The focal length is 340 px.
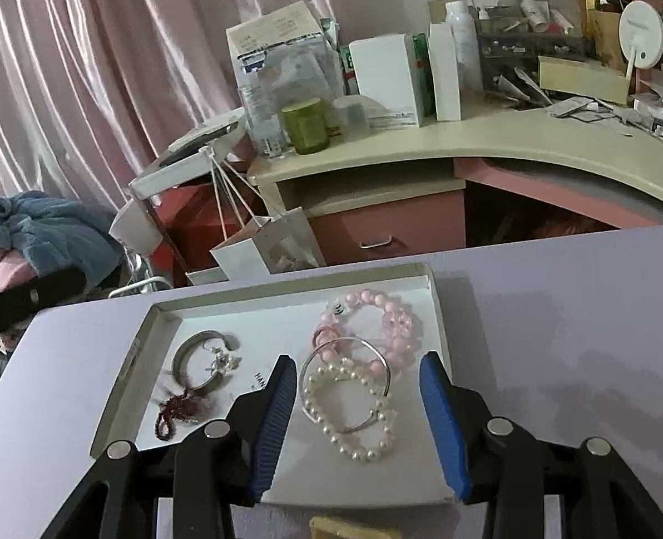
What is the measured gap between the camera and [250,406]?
8.7 cm

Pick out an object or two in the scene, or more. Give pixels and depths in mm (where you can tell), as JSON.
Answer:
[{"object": "pink bead bracelet", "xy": [387, 321]}, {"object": "thin silver ring bangle", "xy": [346, 368]}, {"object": "dark red bead string", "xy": [182, 410]}, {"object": "cluttered curved desk", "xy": [527, 137], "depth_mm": 486}, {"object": "shallow white tray", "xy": [143, 343], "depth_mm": 315}, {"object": "white pearl bracelet", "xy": [354, 416]}]

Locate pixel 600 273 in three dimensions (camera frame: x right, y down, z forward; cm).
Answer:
(23.7, 0.2, 23.6)

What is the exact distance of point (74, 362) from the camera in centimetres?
35.7

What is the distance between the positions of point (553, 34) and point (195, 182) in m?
0.982

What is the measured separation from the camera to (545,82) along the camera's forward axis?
556mm

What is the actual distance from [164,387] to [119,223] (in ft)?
1.437

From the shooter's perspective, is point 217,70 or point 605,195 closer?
point 605,195

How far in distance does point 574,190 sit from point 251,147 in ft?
1.973

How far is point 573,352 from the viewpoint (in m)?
0.198

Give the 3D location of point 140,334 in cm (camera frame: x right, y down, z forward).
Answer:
(-20.2, 6.7, 31.6)

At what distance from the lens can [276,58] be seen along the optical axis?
1.855ft

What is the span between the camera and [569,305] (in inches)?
8.90

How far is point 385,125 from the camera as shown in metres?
0.619

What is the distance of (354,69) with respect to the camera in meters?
0.587

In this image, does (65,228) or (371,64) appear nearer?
(371,64)

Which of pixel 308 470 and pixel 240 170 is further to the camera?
pixel 240 170

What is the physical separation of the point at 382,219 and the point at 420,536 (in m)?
0.578
